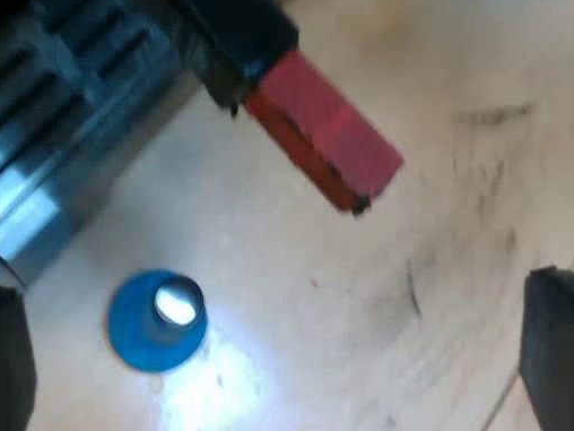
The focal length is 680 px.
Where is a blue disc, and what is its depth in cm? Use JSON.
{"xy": [157, 320], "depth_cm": 28.9}
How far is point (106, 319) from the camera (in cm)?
34.8
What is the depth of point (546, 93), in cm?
46.8
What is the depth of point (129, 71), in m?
0.333
